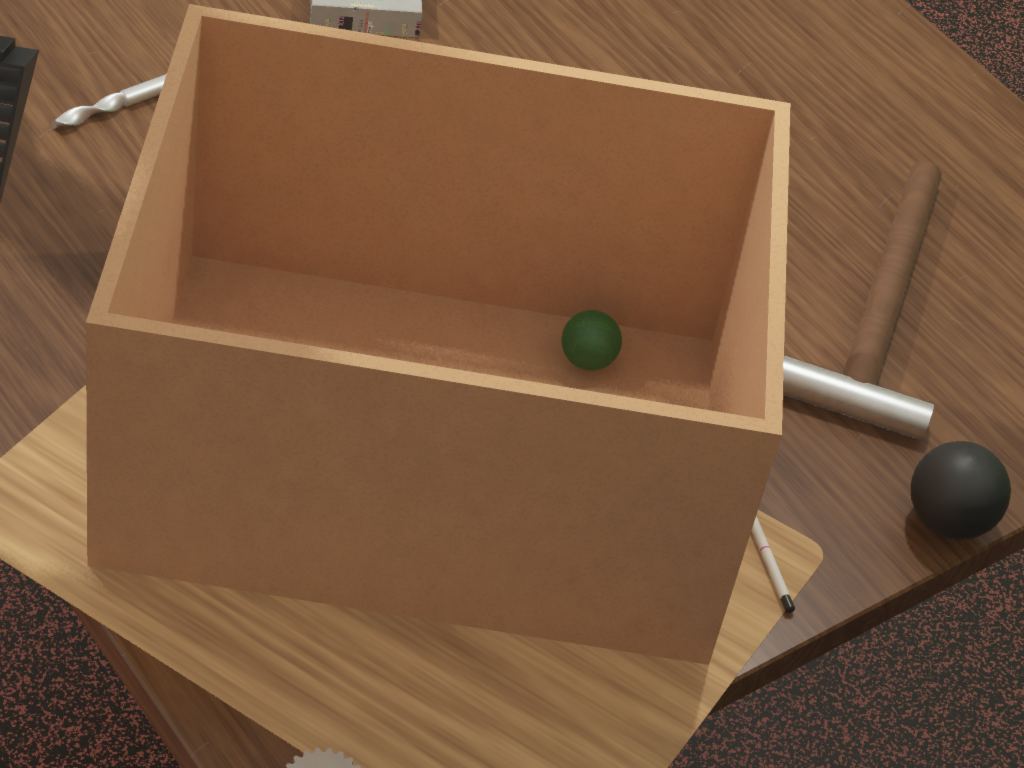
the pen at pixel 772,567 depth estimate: 154 cm
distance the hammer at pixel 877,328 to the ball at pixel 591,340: 22 cm
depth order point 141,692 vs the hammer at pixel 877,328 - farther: The hammer at pixel 877,328
